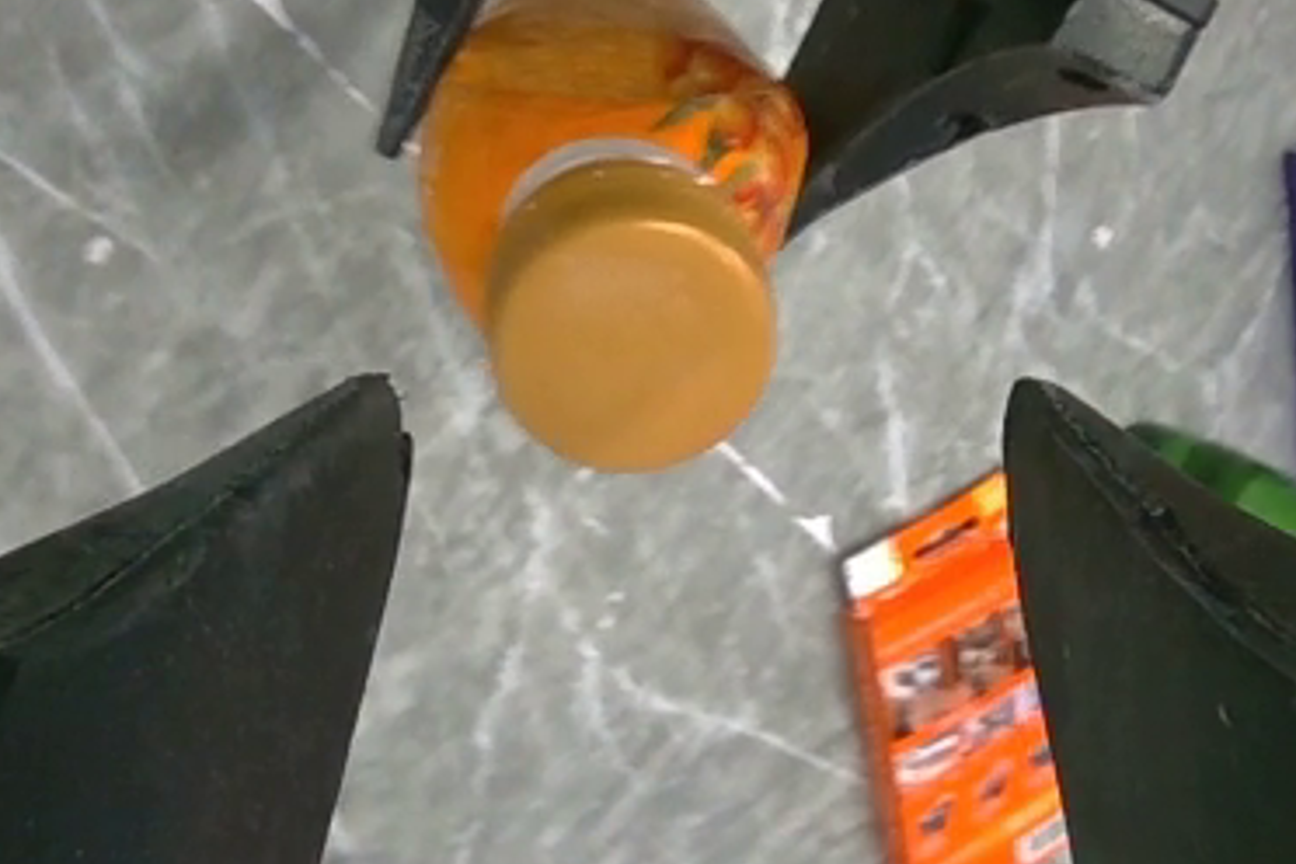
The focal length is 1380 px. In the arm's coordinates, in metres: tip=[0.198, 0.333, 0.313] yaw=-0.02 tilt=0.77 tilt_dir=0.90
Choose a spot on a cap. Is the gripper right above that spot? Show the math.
Cap: at (632, 304)
Going straight down, the gripper lands at: (562, 313)
Offset right in the image ~ 0.009 m
Offset up in the image ~ 0.001 m
Image right, in the arm's axes = (cos(yaw), sin(yaw)) = (cos(-0.02), sin(-0.02)) = (1.000, -0.020)
Image up, in the arm's axes = (-sin(yaw), cos(yaw)) = (0.020, 1.000)
Move = offset right * image right + offset up * image up = 0.009 * (1.000, -0.020) + 0.001 * (0.020, 1.000) = (0.009, 0.001) m
Goal = tip + move = (0.198, 0.333) + (0.009, 0.001) = (0.207, 0.334) m
Distance to move = sqrt(0.009**2 + 0.001**2) = 0.009 m
Lined up (within 0.02 m)? 0.009 < 0.02, so yes
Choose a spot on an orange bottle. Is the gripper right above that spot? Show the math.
Orange bottle: at (607, 144)
Going straight down, the gripper lands at: (562, 313)
Offset right in the image ~ 0.018 m
Offset up in the image ~ 0.016 m
Image right, in the arm's axes = (cos(yaw), sin(yaw)) = (cos(-0.02), sin(-0.02)) = (1.000, -0.020)
Image up, in the arm's axes = (-sin(yaw), cos(yaw)) = (0.020, 1.000)
Move = offset right * image right + offset up * image up = 0.018 * (1.000, -0.020) + 0.016 * (0.020, 1.000) = (0.018, 0.016) m
Goal = tip + move = (0.198, 0.333) + (0.018, 0.016) = (0.216, 0.349) m
Distance to move = sqrt(0.018**2 + 0.016**2) = 0.024 m
Lined up (within 0.02 m)? 0.024 >= 0.02, so no
